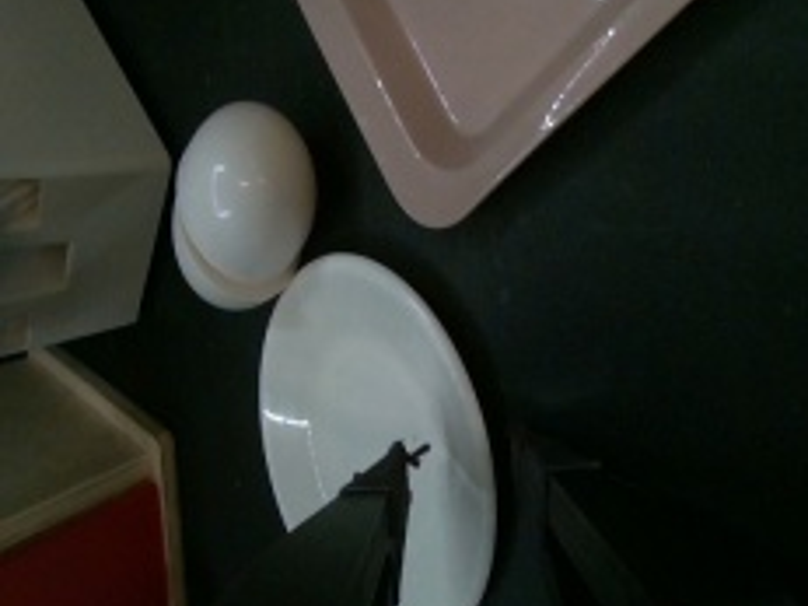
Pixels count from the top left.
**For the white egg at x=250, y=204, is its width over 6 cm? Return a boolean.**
false

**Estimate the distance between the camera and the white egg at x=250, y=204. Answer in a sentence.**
In camera coordinates, the white egg at x=250, y=204 has a depth of 14.8 cm.

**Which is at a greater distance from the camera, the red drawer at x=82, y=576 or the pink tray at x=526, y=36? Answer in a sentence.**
In terms of distance to the camera, between the red drawer at x=82, y=576 and the pink tray at x=526, y=36 the larger belongs to the red drawer.

